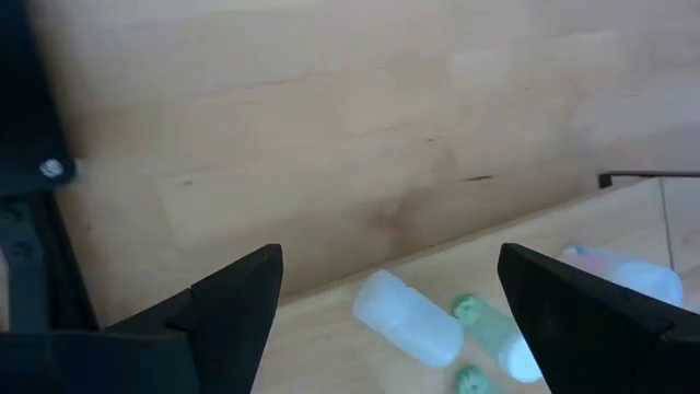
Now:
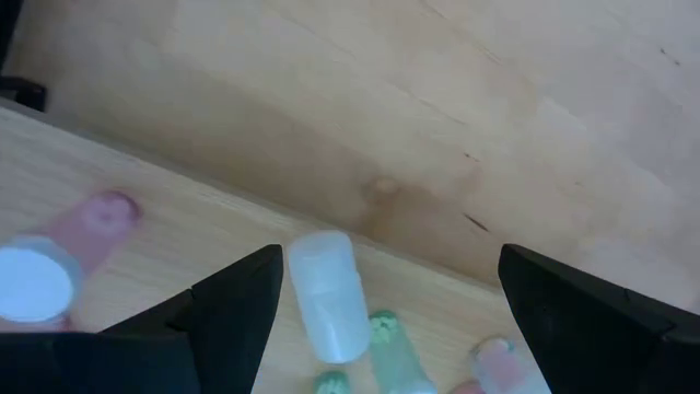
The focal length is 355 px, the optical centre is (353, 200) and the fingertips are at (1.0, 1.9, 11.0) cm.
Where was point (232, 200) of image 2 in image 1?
[299, 306]
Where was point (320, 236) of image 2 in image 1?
[367, 284]
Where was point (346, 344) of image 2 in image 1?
[447, 345]
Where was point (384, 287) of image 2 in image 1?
[444, 281]
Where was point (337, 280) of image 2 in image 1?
[402, 305]
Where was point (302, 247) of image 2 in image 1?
[362, 301]
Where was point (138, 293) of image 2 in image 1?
out of view
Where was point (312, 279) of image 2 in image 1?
[384, 317]
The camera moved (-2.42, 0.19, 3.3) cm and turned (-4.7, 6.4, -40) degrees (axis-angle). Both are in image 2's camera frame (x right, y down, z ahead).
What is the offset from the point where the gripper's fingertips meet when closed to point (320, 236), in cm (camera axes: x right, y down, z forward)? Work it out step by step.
Match in image 1: (367, 284)
Lens distortion: small
With the camera's turn undone = (367, 284) rotated by (4.7, -6.4, 40) degrees = (283, 233)
Shift in x = 283 − 320 = -37 px
Pixels from centre = 283 − 353 = -70 px
Depth = (focal length × move right − pixels from centre × move ahead) / shift = (355 × (-2.42) − (-70) × 3.3) / (-37) = (-859.1 − (-231)) / (-37) = -628.1 / (-37) = 17.0 cm
Right of the camera = (x − centre x) × depth / focal length = (320 − 353) × 17.0 / 355 = -1.6 cm
Down from the camera = (y − centre y) × depth / focal length = (236 − 200) × 17.0 / 355 = 1.7 cm
Offset = (right, down, depth) − fingertips = (-1.6, 1.7, 17.0) − (1.0, 1.9, 11.0) = (-2.6, -0.2, 6.0) cm
Between the fingers? no
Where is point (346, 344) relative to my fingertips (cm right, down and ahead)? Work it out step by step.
Match in image 1: (447, 345)
Lens distortion: small
With the camera's turn undone = (447, 345) rotated by (4.7, -6.4, 40) degrees = (306, 325)
Shift in x = 306 − 346 = -40 px
Pixels from centre = 306 − 353 = -47 px
Depth = (focal length × move right − pixels from centre × move ahead) / shift = (355 × (-2.42) − (-47) × 3.3) / (-40) = (-859.1 − (-155.1)) / (-40) = -704 / (-40) = 17.6 cm
Right of the camera = (x − centre x) × depth / focal length = (346 − 353) × 17.6 / 355 = -0.3 cm
Down from the camera = (y − centre y) × depth / focal length = (344 − 200) × 17.6 / 355 = 7.1 cm
Offset = (right, down, depth) − fingertips = (-0.3, 7.1, 17.6) − (1.0, 1.9, 11.0) = (-1.3, 5.2, 6.6) cm
Between the fingers? no
